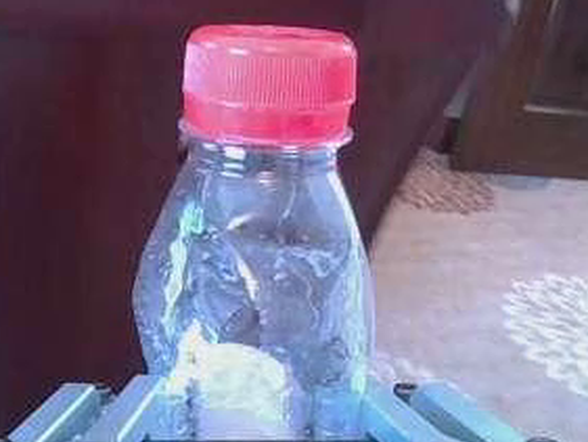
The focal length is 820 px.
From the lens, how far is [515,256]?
164.9 cm

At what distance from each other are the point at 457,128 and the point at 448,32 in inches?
65.96

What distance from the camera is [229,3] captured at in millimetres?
302

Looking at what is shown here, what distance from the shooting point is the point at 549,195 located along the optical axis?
77.14 inches

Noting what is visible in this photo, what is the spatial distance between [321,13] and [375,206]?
0.13m

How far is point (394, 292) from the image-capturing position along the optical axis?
144.0 centimetres

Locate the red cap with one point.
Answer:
[268,86]

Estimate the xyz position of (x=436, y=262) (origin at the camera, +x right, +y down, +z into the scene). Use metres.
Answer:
(0.259, 0.076, 1.562)

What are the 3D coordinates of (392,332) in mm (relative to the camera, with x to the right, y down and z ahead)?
(152, 174, 1330)

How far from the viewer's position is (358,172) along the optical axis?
40.2cm

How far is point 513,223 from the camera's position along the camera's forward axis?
5.836 feet

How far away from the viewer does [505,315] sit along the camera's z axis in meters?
1.45

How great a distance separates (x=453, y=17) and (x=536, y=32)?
1.66 m

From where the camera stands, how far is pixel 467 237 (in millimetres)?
1677
